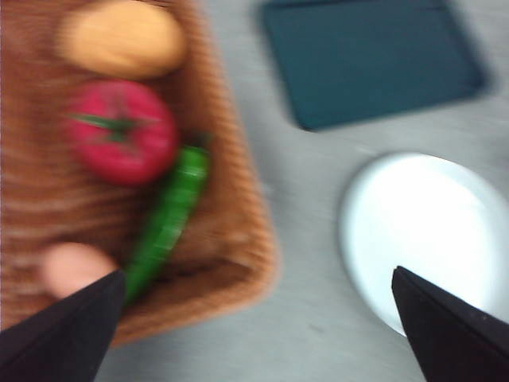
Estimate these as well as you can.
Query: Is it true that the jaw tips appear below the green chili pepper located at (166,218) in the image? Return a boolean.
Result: True
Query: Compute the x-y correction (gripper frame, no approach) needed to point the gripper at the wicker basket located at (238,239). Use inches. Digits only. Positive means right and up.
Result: -0.8, -2.9
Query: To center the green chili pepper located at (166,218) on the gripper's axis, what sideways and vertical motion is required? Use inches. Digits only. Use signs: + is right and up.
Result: -3.1, -2.1
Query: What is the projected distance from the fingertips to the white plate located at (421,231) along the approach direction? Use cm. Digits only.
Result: 22.9
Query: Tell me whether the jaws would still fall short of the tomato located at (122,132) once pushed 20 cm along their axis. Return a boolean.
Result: False
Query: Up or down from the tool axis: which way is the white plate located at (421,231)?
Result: down
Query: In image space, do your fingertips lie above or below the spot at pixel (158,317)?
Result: Above
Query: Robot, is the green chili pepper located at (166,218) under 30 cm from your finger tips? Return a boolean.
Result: True
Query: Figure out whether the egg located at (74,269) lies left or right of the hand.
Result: left
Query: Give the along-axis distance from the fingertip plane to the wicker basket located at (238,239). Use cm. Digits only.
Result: 16.4
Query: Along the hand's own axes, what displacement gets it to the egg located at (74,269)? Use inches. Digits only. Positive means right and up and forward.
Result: -5.4, -3.0, 4.9
